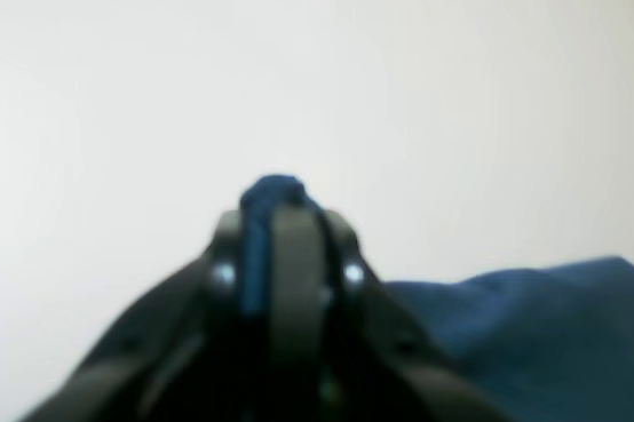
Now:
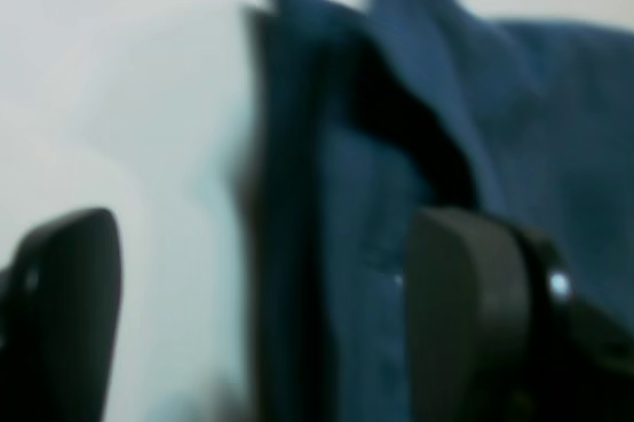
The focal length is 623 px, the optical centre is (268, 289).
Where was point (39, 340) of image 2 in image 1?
on the gripper
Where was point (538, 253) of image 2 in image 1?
on the gripper
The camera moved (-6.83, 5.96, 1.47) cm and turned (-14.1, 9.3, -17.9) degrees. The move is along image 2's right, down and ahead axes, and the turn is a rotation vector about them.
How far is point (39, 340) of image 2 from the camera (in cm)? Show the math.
Same point in image 1: it moves with the camera, so can't triangulate
Depth ≈ 8.0 cm
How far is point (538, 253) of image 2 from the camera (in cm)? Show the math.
Same point in image 1: it moves with the camera, so can't triangulate
Depth ≈ 8.3 cm
